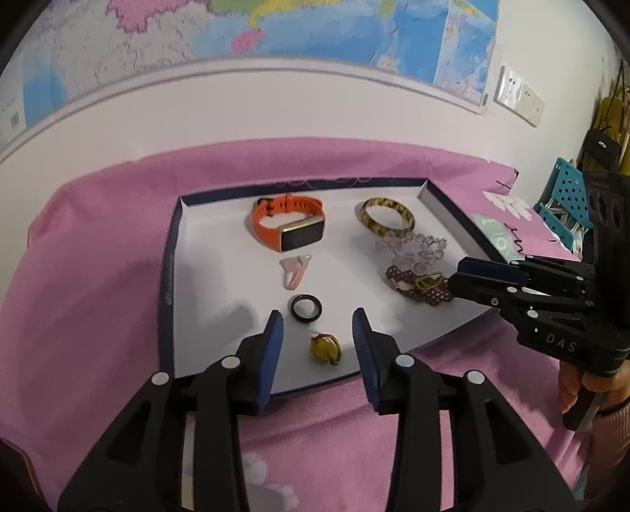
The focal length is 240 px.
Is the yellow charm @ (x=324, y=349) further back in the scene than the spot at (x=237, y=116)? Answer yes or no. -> no
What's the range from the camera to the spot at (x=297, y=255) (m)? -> It's roughly 0.206 metres from the lens.
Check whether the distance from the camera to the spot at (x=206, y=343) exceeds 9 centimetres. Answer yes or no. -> yes
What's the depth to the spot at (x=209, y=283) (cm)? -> Looks like 17.5 centimetres.
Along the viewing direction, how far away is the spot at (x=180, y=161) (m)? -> About 0.250 metres from the camera.
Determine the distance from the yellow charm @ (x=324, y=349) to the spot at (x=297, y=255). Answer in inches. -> 3.5 inches or so.
